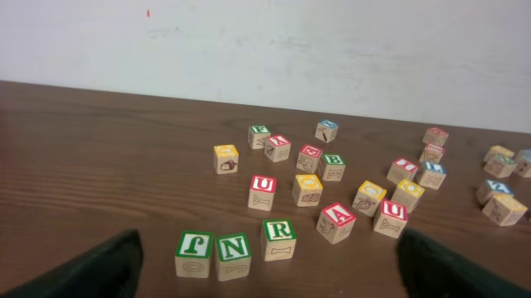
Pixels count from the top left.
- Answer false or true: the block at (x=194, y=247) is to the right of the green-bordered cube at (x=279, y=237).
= false
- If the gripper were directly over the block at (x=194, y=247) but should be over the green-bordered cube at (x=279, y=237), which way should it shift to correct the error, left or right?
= right
